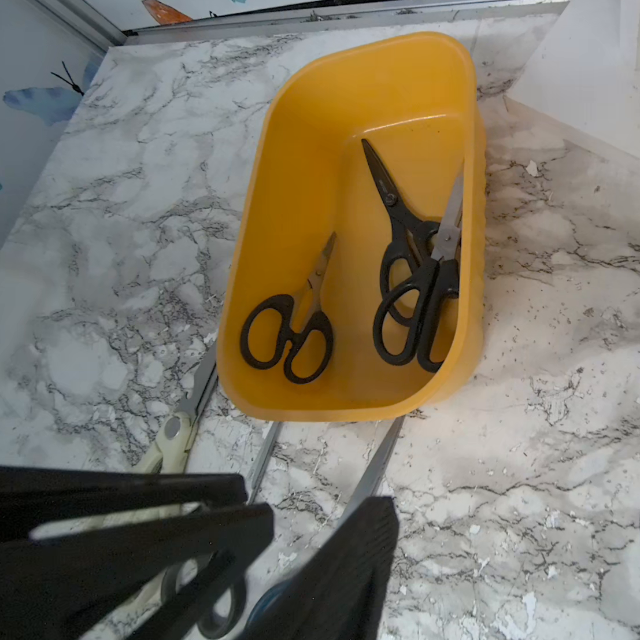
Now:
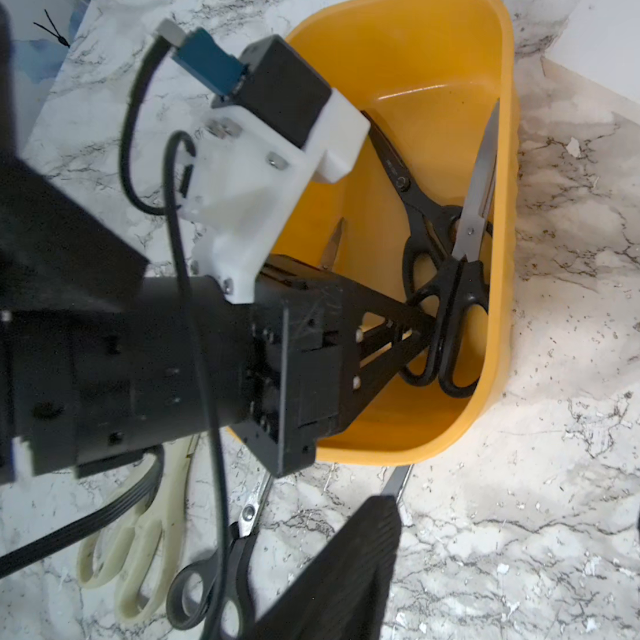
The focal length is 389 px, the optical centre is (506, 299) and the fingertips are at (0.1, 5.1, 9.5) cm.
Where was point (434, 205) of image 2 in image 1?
[415, 219]
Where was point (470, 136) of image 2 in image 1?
[445, 161]
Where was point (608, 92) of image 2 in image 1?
[558, 123]
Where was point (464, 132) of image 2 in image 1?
[439, 157]
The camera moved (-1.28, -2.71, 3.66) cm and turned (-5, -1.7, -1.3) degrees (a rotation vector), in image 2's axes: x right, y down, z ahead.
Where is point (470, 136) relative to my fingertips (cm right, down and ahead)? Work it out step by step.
In image 1: (445, 161)
Lens distortion: small
Corrected for the turn = (445, 161) rotated by (5, 1.7, 1.3) degrees = (458, 121)
Parallax in y = 121 − 136 = -15 px
Pixels from centre = 121 − 299 = -178 px
Depth = (focal length × move down − pixels from centre × move ahead) / parallax = (389 × (-2.71) − (-178) × 3.66) / (-15) = (-1054.19 − (-651.48)) / (-15) = -402.71 / (-15) = 26.8 cm
Right of the camera ≈ -2.5 cm
Down from the camera ≈ -10.5 cm
Offset = (right, down, depth) − fingertips = (-2.5, -10.5, 26.8) − (0.1, 5.1, 9.5) = (-2.6, -15.6, 17.3) cm
Is that point where the fingertips would close? no
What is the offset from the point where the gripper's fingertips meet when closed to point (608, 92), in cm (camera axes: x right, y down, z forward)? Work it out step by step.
In image 1: (558, 123)
Lens distortion: small
Corrected for the turn = (558, 123) rotated by (5, 1.7, 1.3) degrees = (577, 81)
Parallax in x = 577 − 608 = -31 px
Pixels from centre = 577 − 506 = 71 px
Depth = (focal length × move right − pixels from centre × move ahead) / parallax = (389 × (-1.28) − 71 × 3.66) / (-31) = (-497.92 − 259.86) / (-31) = -757.78 / (-31) = 24.4 cm
Right of the camera ≈ 6.4 cm
Down from the camera ≈ -12.1 cm
Offset = (right, down, depth) − fingertips = (6.4, -12.1, 24.4) − (0.1, 5.1, 9.5) = (6.3, -17.2, 14.9) cm
Is that point where the fingertips would close? no
